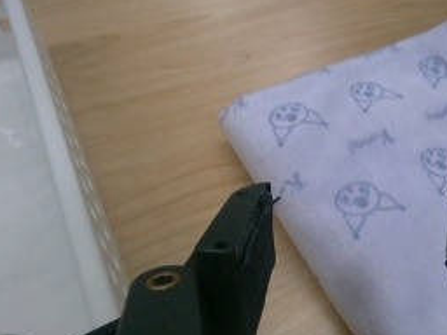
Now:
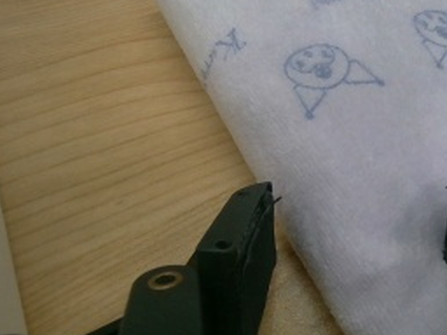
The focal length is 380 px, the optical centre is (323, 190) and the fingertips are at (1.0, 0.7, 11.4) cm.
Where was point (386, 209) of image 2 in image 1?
[411, 302]
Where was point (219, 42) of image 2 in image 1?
[286, 182]
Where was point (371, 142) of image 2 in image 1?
[399, 250]
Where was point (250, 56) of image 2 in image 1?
[311, 193]
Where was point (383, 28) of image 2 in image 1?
[399, 166]
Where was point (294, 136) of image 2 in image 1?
[347, 252]
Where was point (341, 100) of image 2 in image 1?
[376, 222]
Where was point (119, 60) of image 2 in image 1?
[201, 184]
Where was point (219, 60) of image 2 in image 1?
[287, 194]
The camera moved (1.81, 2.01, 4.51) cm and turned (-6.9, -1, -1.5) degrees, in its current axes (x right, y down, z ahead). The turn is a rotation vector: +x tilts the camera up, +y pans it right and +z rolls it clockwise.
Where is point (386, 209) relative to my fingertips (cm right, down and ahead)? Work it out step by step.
Same point in image 1: (411, 302)
Lens distortion: small
Corrected for the turn = (411, 302) rotated by (6.9, 1, 1.5) degrees = (413, 256)
Disparity in y = 256 − 209 = 47 px
Pixels from centre = 256 − 190 = 66 px
Depth = (focal length × move down − pixels from centre × move ahead) ÷ disparity = (380 × 2.01 − 66 × 4.51) ÷ 47 = (763.8 − 297.66) ÷ 47 = 466.14 ÷ 47 = 9.9 cm
Right of the camera = (x − centre x) × depth ÷ focal length = (386 − 323) × 9.9 ÷ 380 = 1.6 cm
Down from the camera = (y − centre y) × depth ÷ focal length = (209 − 190) × 9.9 ÷ 380 = 0.5 cm
Offset = (right, down, depth) − fingertips = (1.6, 0.5, 9.9) − (1.0, 0.7, 11.4) = (0.6, -0.2, -1.5) cm
Would the fingertips close on that exact spot? yes
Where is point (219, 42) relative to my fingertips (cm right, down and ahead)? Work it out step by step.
Same point in image 1: (286, 182)
Lens distortion: small
Corrected for the turn = (286, 182) rotated by (6.9, 1, 1.5) degrees = (293, 135)
Disparity in y = 135 − 42 = 93 px
Pixels from centre = 135 − 190 = -55 px
Depth = (focal length × move down − pixels from centre × move ahead) ÷ disparity = (380 × 2.01 − (-55) × 4.51) ÷ 93 = (763.8 − (-248.05)) ÷ 93 = 1011.85 ÷ 93 = 10.9 cm
Right of the camera = (x − centre x) × depth ÷ focal length = (219 − 323) × 10.9 ÷ 380 = -3.0 cm
Down from the camera = (y − centre y) × depth ÷ focal length = (42 − 190) × 10.9 ÷ 380 = -4.2 cm
Offset = (right, down, depth) − fingertips = (-3.0, -4.2, 10.9) − (1.0, 0.7, 11.4) = (-4.0, -4.9, -0.5) cm
Would the fingertips close on that exact spot? no
